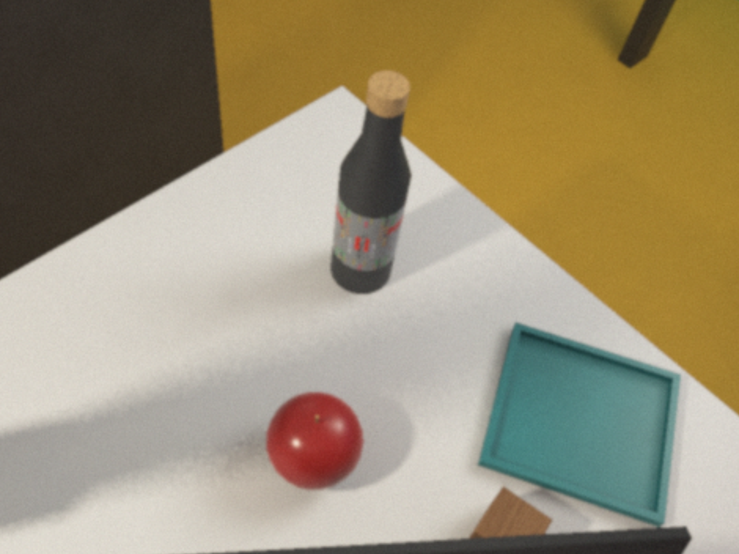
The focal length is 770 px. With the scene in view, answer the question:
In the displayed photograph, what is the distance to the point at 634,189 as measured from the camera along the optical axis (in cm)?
215.7

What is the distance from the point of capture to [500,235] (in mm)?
796

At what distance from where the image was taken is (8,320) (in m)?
0.684

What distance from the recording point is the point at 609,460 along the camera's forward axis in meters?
0.662

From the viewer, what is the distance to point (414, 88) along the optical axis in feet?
7.552

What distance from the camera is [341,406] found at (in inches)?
23.57

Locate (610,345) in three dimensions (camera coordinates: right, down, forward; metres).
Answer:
(0.227, 0.065, 0.733)

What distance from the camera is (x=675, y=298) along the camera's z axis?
1.959 m

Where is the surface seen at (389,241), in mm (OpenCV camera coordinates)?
(17, -31, 679)

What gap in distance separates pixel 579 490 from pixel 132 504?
0.364m

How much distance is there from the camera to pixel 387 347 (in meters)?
0.708

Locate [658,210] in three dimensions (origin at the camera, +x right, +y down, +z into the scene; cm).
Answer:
(77.9, -17.9, 212.2)

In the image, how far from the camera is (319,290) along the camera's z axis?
0.736 meters
